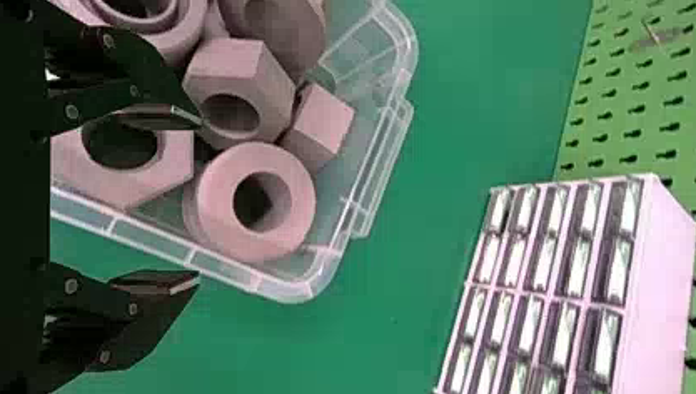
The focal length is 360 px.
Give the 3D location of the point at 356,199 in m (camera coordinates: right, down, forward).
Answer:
(0.007, 0.002, 0.301)

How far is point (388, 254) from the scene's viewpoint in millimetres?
484

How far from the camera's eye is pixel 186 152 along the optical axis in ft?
0.86

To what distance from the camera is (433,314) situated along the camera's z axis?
518mm

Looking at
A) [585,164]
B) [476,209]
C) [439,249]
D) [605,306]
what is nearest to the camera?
[605,306]

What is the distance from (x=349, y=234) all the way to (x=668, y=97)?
0.63 metres

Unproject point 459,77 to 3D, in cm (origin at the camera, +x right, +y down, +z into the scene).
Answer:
(18.0, -19.2, 57.7)

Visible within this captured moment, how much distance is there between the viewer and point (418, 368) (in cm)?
49.8

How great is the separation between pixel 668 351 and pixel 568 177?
335 mm

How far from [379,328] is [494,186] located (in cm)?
30.8

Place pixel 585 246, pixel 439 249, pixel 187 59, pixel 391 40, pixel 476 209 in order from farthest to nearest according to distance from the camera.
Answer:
pixel 476 209 > pixel 439 249 > pixel 585 246 > pixel 391 40 > pixel 187 59

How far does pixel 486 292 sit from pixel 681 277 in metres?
0.23

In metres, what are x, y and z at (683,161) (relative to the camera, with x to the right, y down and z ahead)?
(0.497, -0.053, 0.522)

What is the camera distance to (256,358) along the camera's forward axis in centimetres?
38.6

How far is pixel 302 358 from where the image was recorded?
414 mm

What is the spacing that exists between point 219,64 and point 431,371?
0.47 meters

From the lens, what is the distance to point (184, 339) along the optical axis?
1.152ft

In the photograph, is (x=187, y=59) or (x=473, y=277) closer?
(x=187, y=59)

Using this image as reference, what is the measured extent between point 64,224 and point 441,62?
517 millimetres

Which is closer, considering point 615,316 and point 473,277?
point 615,316

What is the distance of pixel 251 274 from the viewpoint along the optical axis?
9.83 inches

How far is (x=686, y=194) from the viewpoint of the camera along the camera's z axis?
0.50m

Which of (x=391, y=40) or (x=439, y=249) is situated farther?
(x=439, y=249)
